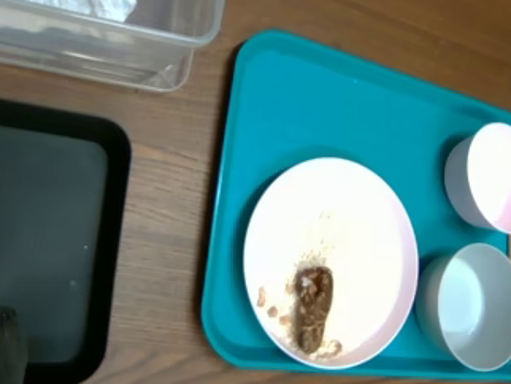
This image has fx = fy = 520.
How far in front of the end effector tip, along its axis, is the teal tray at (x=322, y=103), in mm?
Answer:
416 mm
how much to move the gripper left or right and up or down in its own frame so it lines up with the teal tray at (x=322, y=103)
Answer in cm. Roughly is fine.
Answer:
5 cm right and 11 cm down
